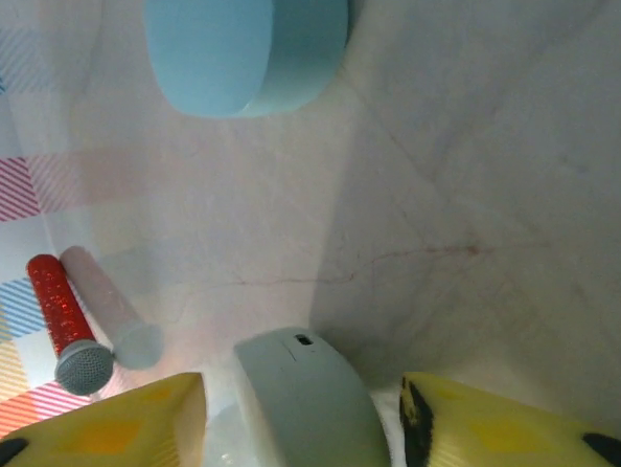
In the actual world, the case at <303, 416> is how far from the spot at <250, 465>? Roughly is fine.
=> Approximately 14 cm
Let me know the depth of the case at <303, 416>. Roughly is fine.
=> Approximately 9 cm
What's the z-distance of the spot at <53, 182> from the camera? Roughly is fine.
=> Approximately 41 cm
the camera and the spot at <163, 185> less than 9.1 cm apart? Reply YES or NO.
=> NO
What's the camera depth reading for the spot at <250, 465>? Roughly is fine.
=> Approximately 20 cm
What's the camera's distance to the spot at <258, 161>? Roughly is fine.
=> Approximately 13 cm
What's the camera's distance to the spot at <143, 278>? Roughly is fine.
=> Approximately 25 cm
